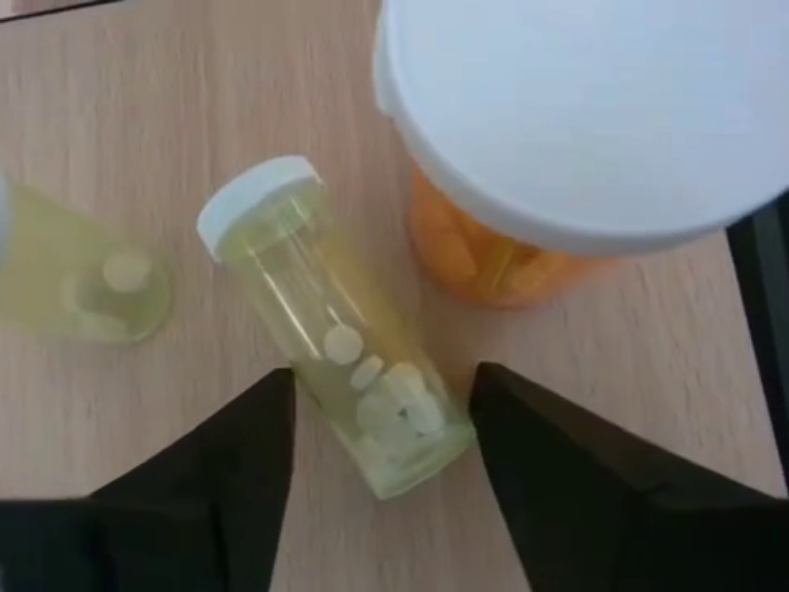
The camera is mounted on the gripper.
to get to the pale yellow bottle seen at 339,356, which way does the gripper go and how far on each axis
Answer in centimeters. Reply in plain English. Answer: I can touch the pale yellow bottle seen at 339,356 with my fingertips by moving 1.0 centimetres to the left, 1.0 centimetres up and 0.4 centimetres back.
